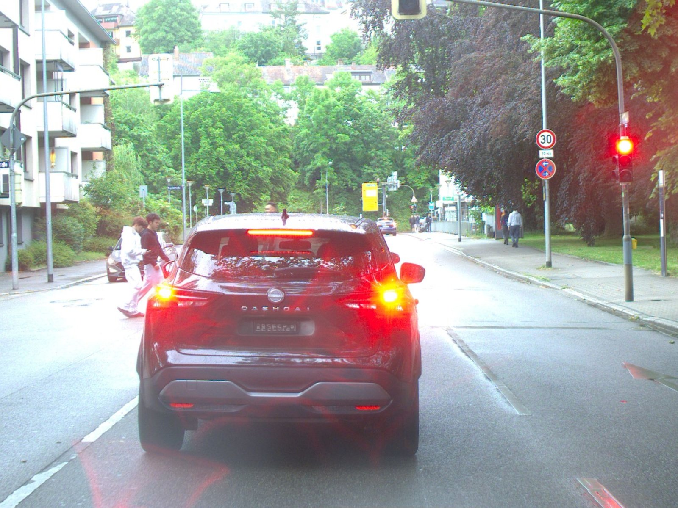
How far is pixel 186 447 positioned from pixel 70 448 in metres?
1.16

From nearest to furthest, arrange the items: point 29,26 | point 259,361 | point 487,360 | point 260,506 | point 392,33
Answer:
point 260,506, point 259,361, point 487,360, point 29,26, point 392,33

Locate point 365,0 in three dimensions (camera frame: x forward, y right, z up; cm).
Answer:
(6811, 125, 1182)

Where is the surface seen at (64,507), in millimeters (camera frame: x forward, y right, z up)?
(7982, -1506, -1384)

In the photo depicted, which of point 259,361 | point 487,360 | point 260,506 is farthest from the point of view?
point 487,360

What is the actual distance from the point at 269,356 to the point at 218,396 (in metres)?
0.39

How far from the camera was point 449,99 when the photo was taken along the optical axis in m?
61.8

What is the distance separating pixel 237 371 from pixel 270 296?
1.63 feet

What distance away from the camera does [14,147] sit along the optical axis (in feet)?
160

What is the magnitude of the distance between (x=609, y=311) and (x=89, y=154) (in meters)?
46.5

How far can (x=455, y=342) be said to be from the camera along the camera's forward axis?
19187 millimetres

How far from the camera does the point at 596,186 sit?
5661 cm

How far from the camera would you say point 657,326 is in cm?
2234

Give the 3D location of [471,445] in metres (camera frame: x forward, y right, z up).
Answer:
(10.22, 0.94, -1.34)

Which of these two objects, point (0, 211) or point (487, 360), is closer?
point (487, 360)

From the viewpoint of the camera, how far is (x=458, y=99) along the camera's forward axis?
62057 mm

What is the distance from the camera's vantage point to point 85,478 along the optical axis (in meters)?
8.81

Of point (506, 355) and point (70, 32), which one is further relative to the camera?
point (70, 32)

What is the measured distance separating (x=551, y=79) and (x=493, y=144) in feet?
37.1

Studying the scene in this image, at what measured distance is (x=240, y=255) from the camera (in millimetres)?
8831

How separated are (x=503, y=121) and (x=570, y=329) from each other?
33.1m

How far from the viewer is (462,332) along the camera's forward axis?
2057 centimetres
